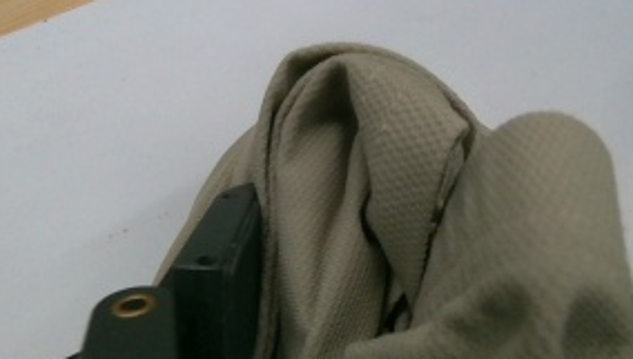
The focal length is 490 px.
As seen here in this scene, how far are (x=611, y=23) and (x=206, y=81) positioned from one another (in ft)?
0.785

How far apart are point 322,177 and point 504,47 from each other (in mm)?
222

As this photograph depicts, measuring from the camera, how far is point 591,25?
284 mm

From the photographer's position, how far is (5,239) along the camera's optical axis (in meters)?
0.201

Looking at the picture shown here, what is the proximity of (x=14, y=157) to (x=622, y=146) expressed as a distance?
28.8 cm

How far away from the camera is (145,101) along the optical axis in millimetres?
252

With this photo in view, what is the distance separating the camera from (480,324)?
0.057 metres

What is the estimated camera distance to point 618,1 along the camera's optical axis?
0.299 m

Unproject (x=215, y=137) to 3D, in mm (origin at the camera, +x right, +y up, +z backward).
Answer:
(-49, 20, -235)

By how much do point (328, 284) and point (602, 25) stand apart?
0.282 metres

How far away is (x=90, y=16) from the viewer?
30.2cm

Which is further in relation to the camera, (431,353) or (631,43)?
(631,43)

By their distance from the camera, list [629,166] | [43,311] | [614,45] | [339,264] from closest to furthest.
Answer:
[339,264], [43,311], [629,166], [614,45]

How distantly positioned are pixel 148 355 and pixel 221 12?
275mm

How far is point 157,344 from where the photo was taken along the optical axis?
0.204 ft

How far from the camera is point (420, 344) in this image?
0.063m

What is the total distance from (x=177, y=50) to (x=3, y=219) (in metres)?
0.128

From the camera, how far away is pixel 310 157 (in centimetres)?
9.5

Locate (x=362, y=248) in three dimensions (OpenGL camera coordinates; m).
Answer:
(0.008, -0.012, -0.085)

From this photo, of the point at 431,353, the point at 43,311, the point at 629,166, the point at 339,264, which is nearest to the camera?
the point at 431,353

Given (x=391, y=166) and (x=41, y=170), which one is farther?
(x=41, y=170)

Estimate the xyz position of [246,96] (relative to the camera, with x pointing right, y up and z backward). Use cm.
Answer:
(-3.6, 4.3, -25.3)

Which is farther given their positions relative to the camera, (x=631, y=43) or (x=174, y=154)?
(x=631, y=43)
